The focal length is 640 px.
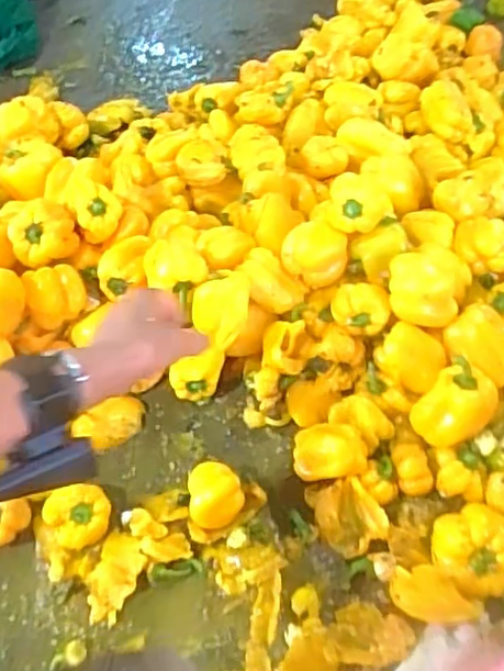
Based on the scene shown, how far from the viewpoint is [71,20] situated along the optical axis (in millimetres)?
1406

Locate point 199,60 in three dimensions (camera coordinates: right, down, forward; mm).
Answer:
(-116, -601, 1386)

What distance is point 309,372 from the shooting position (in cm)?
80.8

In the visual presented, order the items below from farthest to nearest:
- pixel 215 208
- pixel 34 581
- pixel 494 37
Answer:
1. pixel 494 37
2. pixel 215 208
3. pixel 34 581

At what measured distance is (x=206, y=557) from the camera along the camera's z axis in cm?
70.9

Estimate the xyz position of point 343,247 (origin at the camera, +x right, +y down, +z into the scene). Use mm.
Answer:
(117, -112, 814)

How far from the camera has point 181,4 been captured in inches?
58.75

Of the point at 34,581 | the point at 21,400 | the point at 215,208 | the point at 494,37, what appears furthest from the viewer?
the point at 494,37

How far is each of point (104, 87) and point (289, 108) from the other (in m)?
0.432

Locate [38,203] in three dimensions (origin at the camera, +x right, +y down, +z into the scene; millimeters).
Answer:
(-279, -174, 854)

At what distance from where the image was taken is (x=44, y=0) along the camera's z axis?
1.542 meters

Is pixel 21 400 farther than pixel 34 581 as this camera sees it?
No

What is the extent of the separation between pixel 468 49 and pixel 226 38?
536 millimetres

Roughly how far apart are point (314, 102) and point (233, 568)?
2.555 ft

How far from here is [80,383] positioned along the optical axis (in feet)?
1.438

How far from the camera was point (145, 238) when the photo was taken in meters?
0.826

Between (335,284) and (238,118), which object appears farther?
(238,118)

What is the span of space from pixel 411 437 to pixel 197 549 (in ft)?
0.922

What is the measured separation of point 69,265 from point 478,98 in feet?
2.795

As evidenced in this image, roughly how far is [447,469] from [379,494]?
0.085m

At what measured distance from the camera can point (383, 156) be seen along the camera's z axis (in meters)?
0.992

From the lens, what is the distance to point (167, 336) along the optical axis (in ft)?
1.655

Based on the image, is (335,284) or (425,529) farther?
(335,284)
